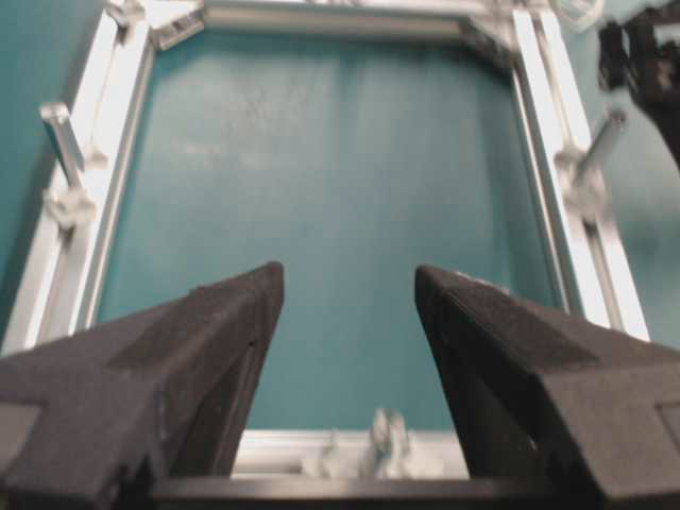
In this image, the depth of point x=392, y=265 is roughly 37.8 cm.
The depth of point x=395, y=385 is 33.6 cm.
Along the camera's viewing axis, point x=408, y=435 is 29.0 cm out.
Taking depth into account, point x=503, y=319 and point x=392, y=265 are 27.4 cm apart.
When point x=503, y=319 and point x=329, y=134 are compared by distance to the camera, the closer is point x=503, y=319.
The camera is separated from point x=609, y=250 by 36.3 cm.
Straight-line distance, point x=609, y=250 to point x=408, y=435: 15.9 cm.
